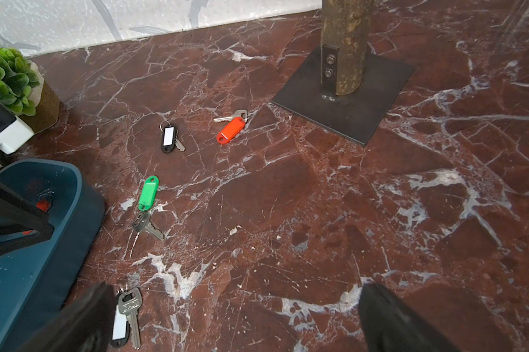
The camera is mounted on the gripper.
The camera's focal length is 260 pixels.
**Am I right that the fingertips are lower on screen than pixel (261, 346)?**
no

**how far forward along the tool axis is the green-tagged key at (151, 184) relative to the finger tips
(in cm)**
about 24 centimetres

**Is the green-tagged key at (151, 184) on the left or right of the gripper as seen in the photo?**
left

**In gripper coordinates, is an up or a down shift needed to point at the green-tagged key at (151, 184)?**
down

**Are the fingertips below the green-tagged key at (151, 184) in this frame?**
yes

